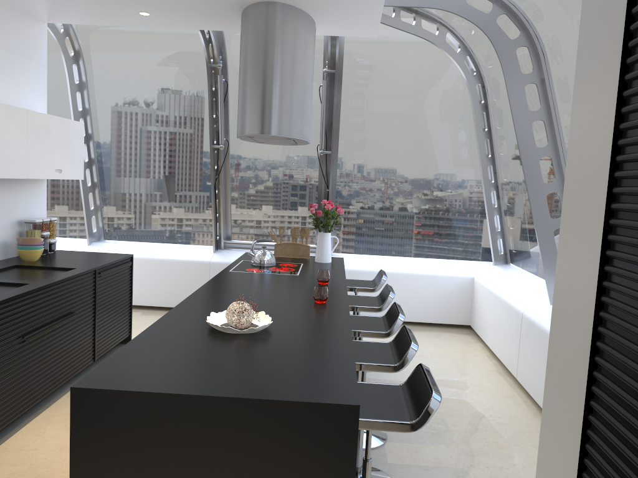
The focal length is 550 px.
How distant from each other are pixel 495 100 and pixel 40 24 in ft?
14.5

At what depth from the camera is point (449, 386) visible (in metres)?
4.53

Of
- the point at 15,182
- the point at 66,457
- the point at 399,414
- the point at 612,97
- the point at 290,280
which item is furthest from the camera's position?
the point at 15,182

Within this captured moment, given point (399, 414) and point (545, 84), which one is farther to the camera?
point (545, 84)

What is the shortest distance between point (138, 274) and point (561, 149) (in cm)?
469

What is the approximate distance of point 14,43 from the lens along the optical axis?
176 inches

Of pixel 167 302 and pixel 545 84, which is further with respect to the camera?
pixel 167 302

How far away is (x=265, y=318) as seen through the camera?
290 centimetres

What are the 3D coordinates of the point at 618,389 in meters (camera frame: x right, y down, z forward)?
(0.55, 0.28, 1.02)

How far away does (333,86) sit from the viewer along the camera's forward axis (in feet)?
20.1

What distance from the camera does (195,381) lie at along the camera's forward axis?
203 centimetres

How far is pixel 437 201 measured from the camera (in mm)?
6591

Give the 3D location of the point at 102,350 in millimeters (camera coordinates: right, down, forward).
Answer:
(-1791, 925, 4571)

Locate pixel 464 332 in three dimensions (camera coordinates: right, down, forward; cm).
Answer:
(166, 106, 631)

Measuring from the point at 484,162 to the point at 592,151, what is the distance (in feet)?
17.1

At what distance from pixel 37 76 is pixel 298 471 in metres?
4.38

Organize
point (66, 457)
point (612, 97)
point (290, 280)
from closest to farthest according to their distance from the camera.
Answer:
1. point (612, 97)
2. point (66, 457)
3. point (290, 280)

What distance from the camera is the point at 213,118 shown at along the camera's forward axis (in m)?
6.16

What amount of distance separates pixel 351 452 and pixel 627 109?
1.39 meters

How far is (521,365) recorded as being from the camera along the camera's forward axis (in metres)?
4.53

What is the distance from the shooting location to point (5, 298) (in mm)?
3151

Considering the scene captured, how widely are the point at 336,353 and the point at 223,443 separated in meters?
0.71

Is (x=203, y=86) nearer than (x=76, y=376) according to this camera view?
No
